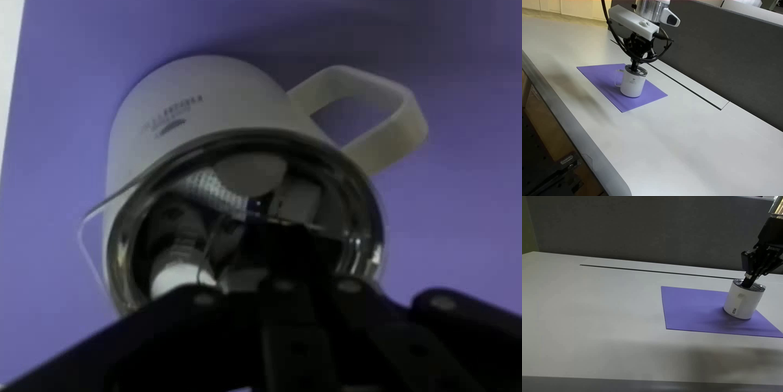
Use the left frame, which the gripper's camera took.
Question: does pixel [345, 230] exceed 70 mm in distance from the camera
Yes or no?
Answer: Yes.

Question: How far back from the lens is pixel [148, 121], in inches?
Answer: 7.5 in.

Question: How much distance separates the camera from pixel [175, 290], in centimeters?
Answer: 12.2 cm.

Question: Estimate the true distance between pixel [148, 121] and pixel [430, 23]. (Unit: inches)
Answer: 5.4 in.

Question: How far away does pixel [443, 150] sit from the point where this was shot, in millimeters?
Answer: 286 mm.

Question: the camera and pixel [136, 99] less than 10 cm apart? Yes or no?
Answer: No.

